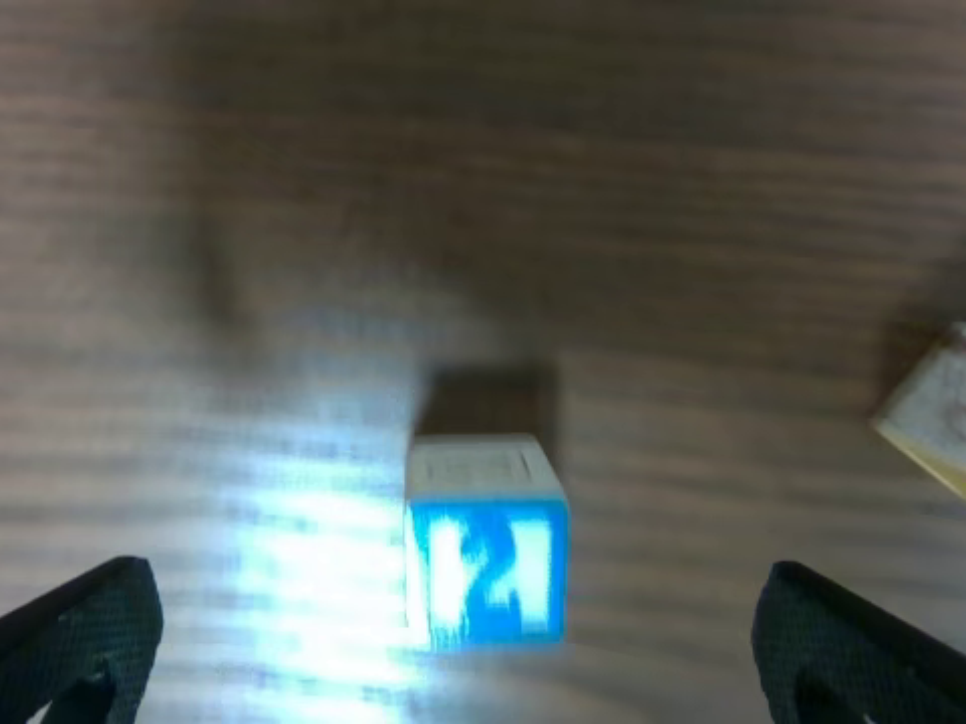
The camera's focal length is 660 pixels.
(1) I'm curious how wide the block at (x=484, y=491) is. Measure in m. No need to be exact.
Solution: 0.03 meters
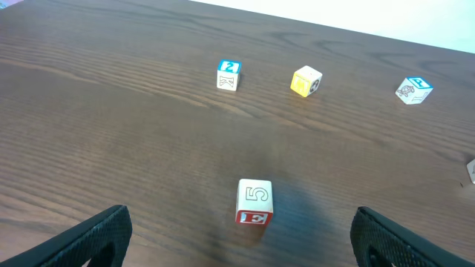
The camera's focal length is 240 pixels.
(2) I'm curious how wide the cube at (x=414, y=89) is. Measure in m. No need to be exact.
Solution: 0.04 meters
